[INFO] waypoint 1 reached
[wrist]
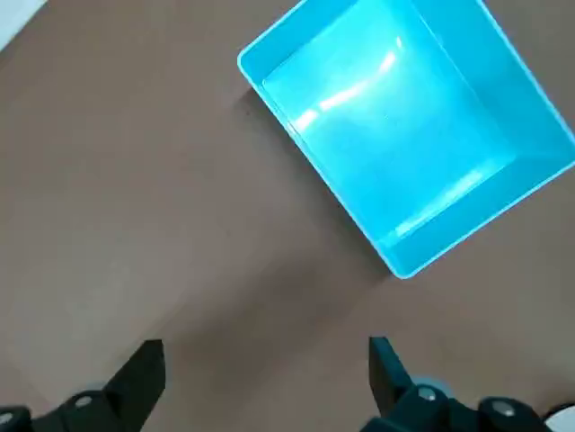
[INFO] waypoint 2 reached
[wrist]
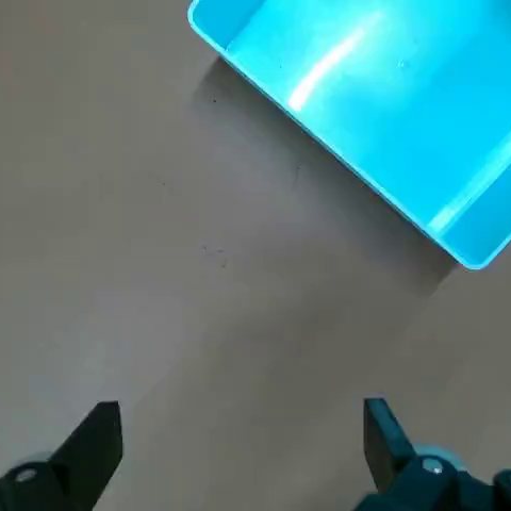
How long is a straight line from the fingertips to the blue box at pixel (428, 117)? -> 37.5cm.
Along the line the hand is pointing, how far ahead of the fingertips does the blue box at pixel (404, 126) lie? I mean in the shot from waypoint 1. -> 34.3cm.
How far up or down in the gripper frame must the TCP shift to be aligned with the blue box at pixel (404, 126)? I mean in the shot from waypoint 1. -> Up by 14.1cm.
